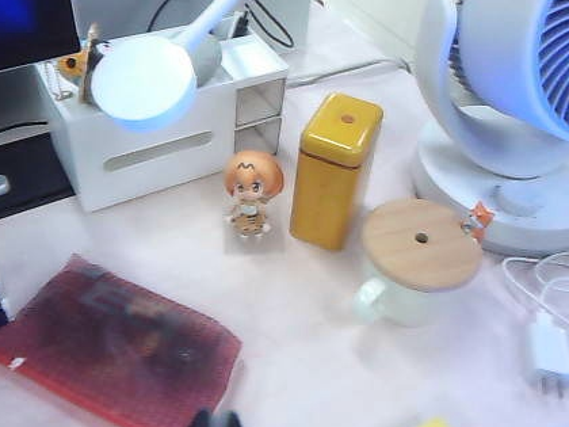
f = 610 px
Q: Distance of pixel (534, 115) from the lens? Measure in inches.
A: 20.5
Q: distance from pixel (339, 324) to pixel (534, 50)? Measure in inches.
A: 11.3
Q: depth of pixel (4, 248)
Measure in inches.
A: 23.7
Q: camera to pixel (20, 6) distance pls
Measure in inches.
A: 18.6
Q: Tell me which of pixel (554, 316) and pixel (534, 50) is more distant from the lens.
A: pixel (554, 316)
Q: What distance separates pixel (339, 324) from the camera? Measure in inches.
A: 22.5
